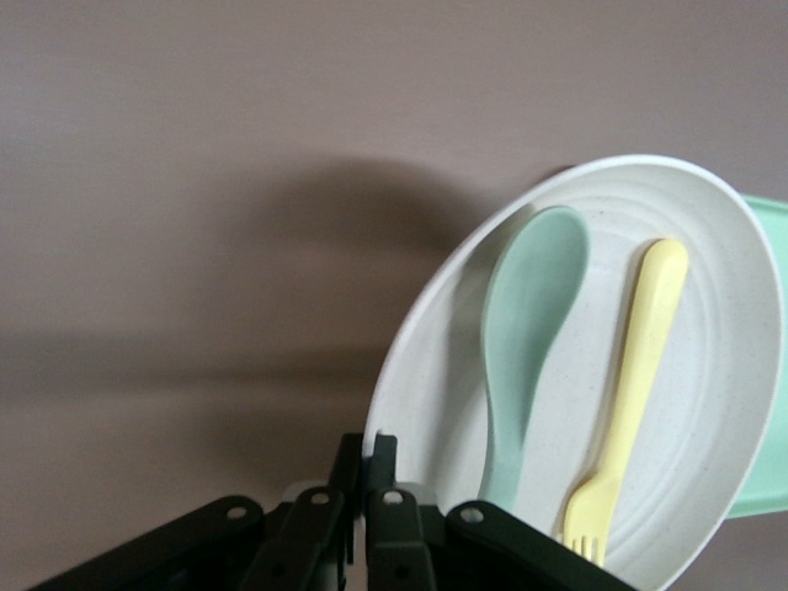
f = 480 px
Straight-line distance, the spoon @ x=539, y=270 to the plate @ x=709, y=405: 114 millimetres.
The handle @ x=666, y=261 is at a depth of 169 millimetres.
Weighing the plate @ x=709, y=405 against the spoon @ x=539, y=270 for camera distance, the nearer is the spoon.
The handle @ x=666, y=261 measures 15 millimetres across.
